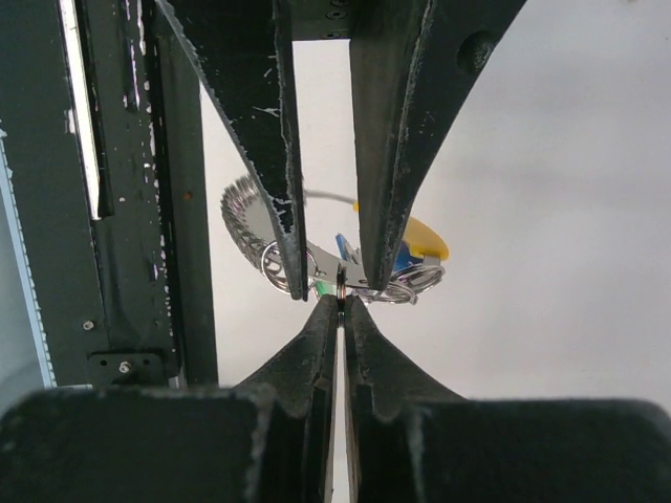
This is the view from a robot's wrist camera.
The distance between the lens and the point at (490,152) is 41.5 centimeters.
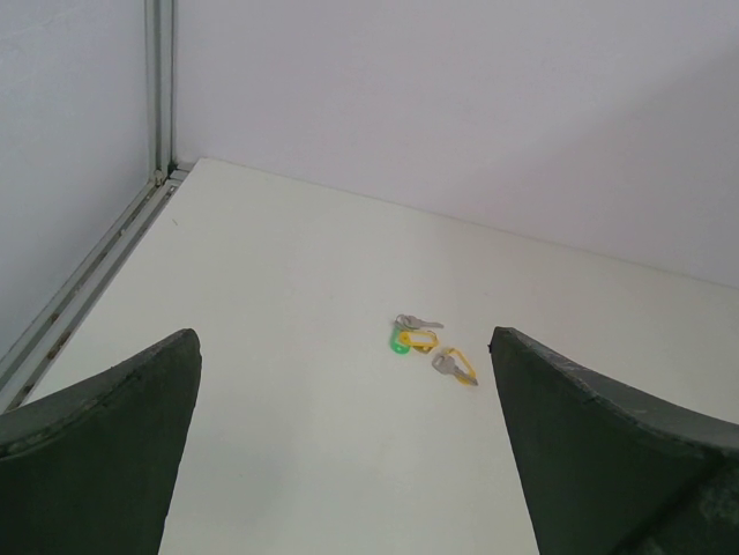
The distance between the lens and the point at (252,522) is 38.1 centimeters.
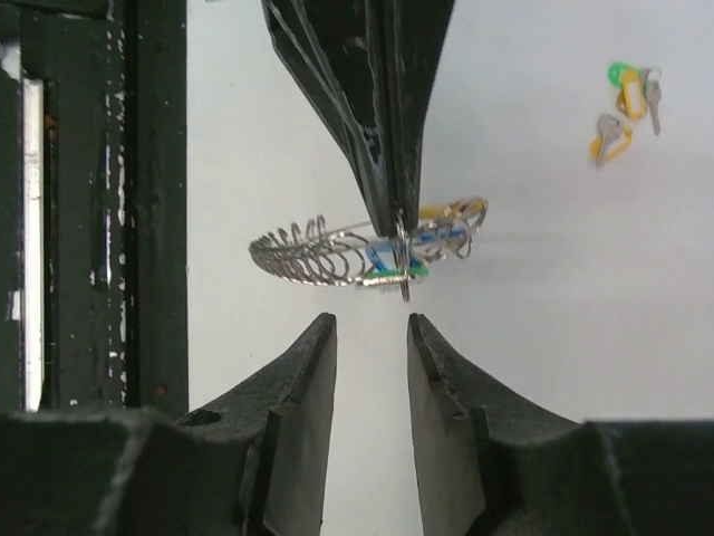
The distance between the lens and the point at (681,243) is 47.2 centimeters.
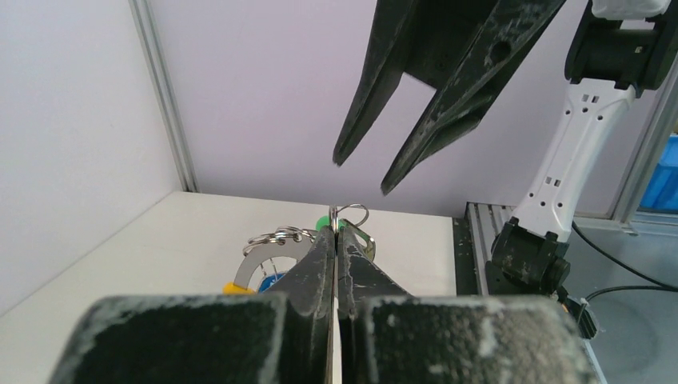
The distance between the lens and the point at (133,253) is 67.4 centimeters.
